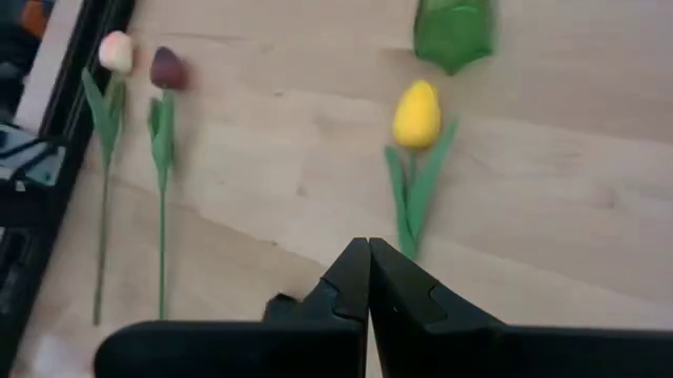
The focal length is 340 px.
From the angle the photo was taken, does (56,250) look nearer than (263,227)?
No

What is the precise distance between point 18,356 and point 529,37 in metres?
0.633

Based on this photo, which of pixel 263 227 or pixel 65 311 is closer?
pixel 263 227

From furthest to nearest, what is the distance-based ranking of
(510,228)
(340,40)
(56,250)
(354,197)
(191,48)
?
(56,250) > (191,48) > (340,40) > (354,197) > (510,228)

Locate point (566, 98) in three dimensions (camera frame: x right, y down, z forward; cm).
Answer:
(15.5, -6.3, 22.9)

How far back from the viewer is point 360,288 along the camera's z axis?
2.77 inches

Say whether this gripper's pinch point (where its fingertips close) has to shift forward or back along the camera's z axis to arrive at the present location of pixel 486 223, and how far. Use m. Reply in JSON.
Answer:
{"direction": "forward", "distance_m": 0.127}

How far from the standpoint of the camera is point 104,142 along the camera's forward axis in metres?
0.392

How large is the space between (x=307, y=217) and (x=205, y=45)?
0.762 ft

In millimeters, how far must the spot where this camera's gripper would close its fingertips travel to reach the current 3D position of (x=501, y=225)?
159

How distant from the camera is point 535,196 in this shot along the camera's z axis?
0.227 meters

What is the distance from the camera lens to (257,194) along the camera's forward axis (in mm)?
312

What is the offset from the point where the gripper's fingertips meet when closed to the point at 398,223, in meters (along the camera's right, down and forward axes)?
(0.034, 0.006, 0.147)

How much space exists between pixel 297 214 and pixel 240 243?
63 mm

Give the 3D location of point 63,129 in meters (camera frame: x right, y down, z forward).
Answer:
(-0.342, -0.075, 0.417)

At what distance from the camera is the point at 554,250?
0.218 m

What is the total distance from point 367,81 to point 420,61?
4.5cm

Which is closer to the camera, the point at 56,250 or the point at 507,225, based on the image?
the point at 507,225

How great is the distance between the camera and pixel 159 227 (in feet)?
1.159

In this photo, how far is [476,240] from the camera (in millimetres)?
237

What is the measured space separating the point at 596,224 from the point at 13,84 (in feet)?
6.060

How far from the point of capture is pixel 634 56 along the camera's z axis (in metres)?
0.217

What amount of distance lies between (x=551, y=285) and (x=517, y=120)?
11.3 cm

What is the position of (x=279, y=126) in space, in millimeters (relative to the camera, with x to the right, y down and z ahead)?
(-55, -59, 315)

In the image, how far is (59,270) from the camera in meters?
0.405

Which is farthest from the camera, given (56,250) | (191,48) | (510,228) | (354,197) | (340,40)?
(56,250)

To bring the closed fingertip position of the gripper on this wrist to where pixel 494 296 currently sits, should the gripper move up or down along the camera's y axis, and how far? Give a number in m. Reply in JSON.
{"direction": "down", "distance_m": 0.053}
